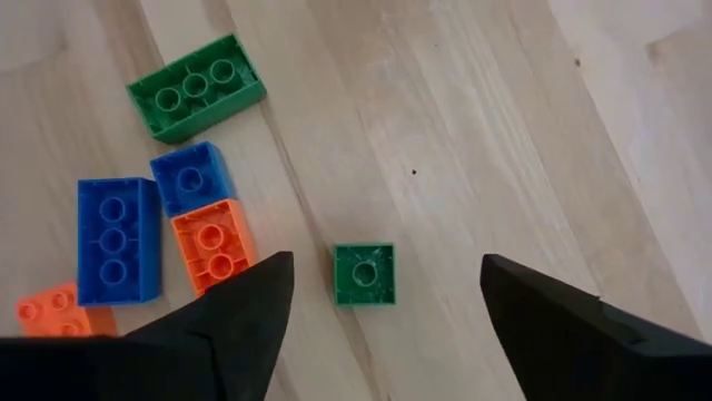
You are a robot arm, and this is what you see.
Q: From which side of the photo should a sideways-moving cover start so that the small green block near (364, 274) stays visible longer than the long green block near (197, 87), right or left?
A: left
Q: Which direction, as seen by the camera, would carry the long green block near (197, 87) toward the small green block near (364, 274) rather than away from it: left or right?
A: right
